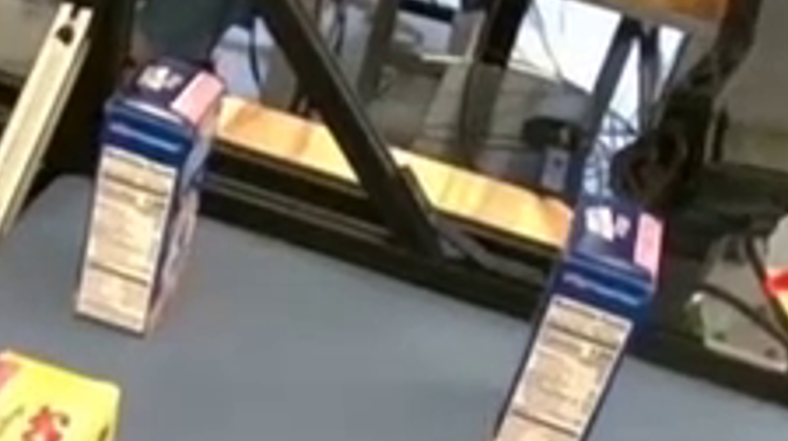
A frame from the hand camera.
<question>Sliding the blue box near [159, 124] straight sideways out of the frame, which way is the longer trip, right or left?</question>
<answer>right</answer>
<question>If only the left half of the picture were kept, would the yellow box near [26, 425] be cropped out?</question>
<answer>no</answer>
